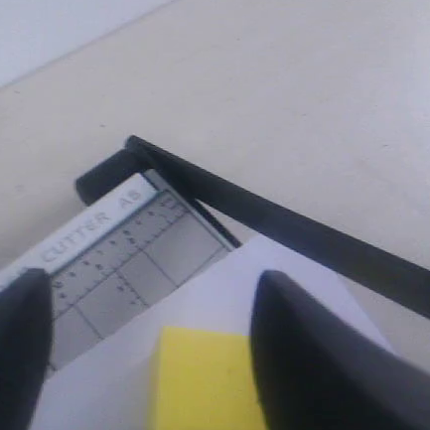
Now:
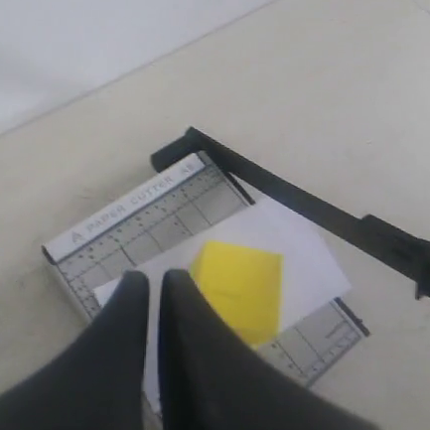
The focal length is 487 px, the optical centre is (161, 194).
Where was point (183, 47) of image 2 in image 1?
[121, 32]
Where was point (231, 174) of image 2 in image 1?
[200, 202]
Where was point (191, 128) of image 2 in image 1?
[132, 138]
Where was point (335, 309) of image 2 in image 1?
hidden
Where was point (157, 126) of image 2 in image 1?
[89, 140]
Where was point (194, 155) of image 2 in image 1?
[139, 177]
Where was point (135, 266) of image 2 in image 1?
[56, 370]
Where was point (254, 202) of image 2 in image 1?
[240, 243]
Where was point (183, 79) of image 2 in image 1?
[123, 75]
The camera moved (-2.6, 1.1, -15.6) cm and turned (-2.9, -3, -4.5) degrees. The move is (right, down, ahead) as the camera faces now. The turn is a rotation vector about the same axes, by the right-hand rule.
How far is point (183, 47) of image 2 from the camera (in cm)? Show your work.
Same point in image 1: (121, 32)
Lens distortion: small
With the camera's turn undone = (121, 32) rotated by (2.9, 3, 4.5) degrees = (160, 3)
Disparity in y = 3 - 47 = -44 px
Pixels from centre = 3 - 194 = -191 px
Depth = (focal length · move down - pixels from centre · move ahead) / disparity = (487 · 1.1 - (-191) · (-15.6)) / (-44) = (535.7 - 2979.6) / (-44) = -2443.9 / (-44) = 55.5 cm
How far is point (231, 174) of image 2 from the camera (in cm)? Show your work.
Same point in image 1: (200, 202)
Lens distortion: small
With the camera's turn undone = (200, 202) rotated by (2.9, 3, 4.5) degrees = (226, 181)
Disparity in y = 181 - 174 = 7 px, too small to triangulate
Depth ≈ 45.7 cm
